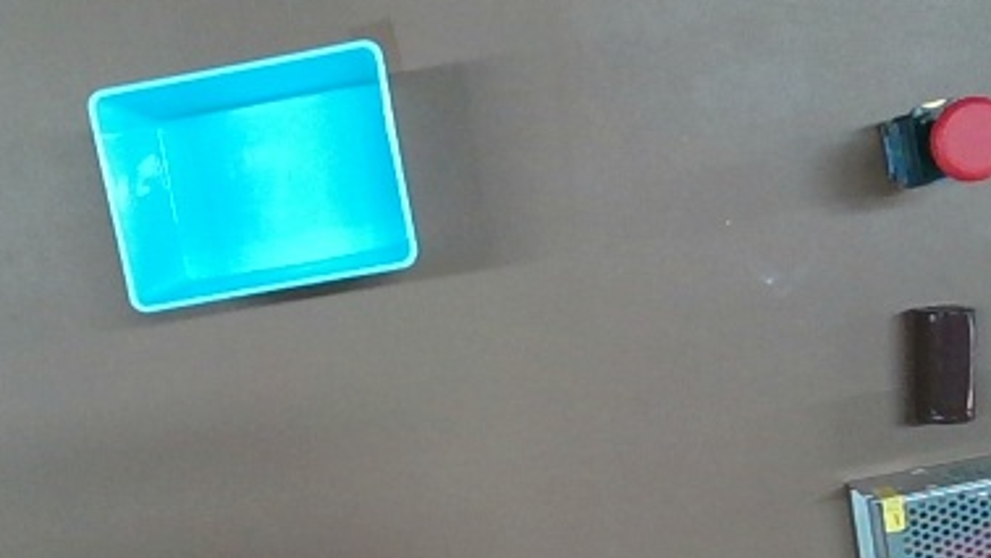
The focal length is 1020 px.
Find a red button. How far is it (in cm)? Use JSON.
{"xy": [976, 134], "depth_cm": 46.4}
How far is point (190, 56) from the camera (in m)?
0.545
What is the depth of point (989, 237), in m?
0.544
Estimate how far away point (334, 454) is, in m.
0.576
